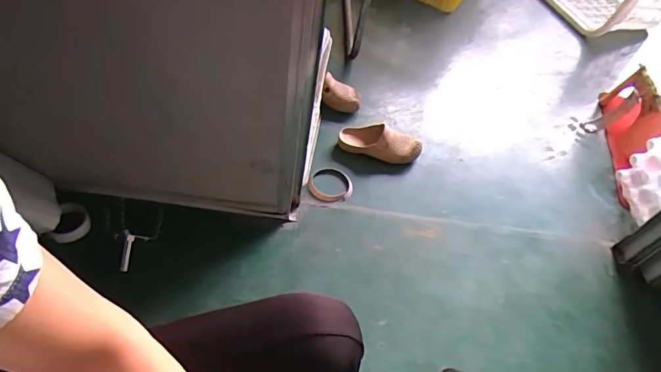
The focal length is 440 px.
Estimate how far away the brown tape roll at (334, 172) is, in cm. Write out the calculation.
Edges: (307, 186), (352, 186)
Actual size ≈ 12.3 cm
Apparent size = 352 − 307 = 45 px
Depth = focal length × actual size ÷ apparent size = 440 × 12.3 ÷ 45 = 120.3 cm
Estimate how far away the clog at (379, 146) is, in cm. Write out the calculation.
Edges: (340, 130), (420, 152)
Actual size ≈ 23.9 cm
Apparent size = √((420 − 340)² + (152 − 130)²) = 83 px
Depth = focal length × actual size ÷ apparent size = 440 × 23.9 ÷ 83 = 126.7 cm
